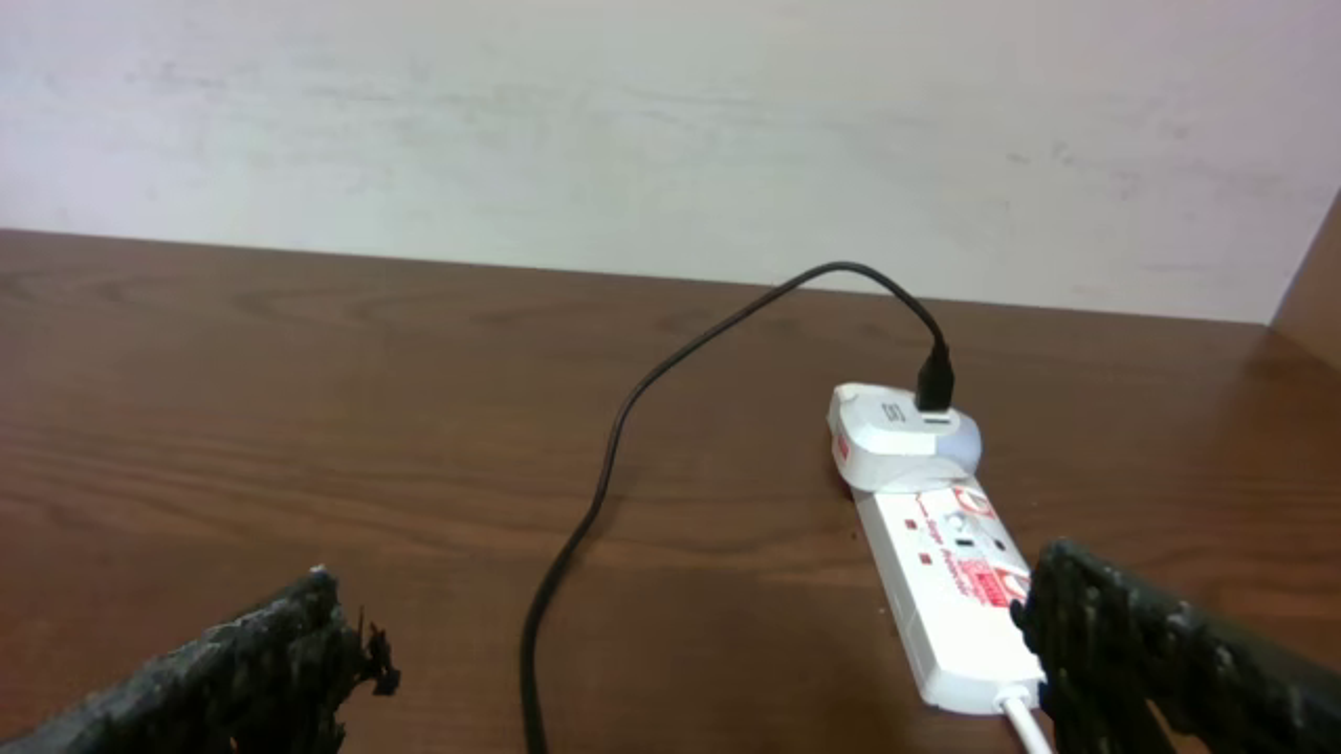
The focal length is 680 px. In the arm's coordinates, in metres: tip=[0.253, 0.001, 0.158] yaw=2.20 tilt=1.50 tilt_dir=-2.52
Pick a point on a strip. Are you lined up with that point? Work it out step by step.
Strip: at (954, 587)
Spot straight below the gripper: below the picture
Error right in the picture ≈ 0.135 m
Error up in the picture ≈ 0.146 m
Picture right, in the arm's axes = (cos(yaw), sin(yaw)) = (cos(2.20), sin(2.20)) = (-0.589, 0.808)
Picture up, in the arm's axes = (-sin(yaw), cos(yaw)) = (-0.808, -0.589)
Move = error right · picture right + error up · picture up = 0.135 · (-0.589, 0.808) + 0.146 · (-0.808, -0.589) = (-0.197, 0.023) m
Goal = tip + move = (0.253, 0.001) + (-0.197, 0.023) = (0.056, 0.024) m
Distance to move = √((-0.197)² + 0.023²) = 0.198 m
Lined up (within 0.02 m)? 0.198 ≥ 0.02, so no
